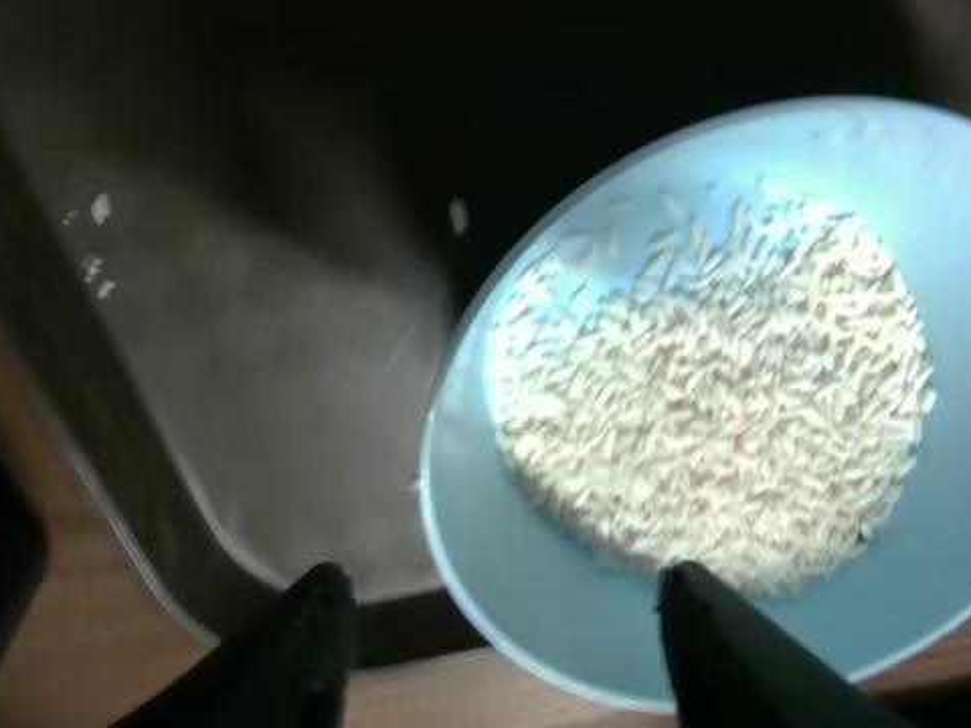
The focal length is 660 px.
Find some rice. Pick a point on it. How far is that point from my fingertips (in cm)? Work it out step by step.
Where the fingertips would meet: pixel (494, 597), depth ≈ 9.5 cm
Rice: pixel (709, 411), depth ≈ 15.2 cm
Ahead = object depth - fingertip depth = 15.2 - 9.5 = 5.7 cm
Right of the fingertips ≈ 4.9 cm
Down from the fingertips ≈ -2.3 cm
Total distance = √(ahead² + right² + down²) = √(5.7² + 4.9² + (-2.3)²) = 7.9 cm
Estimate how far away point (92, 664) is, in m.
0.185
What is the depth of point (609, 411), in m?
0.153
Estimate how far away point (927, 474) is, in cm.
14.4
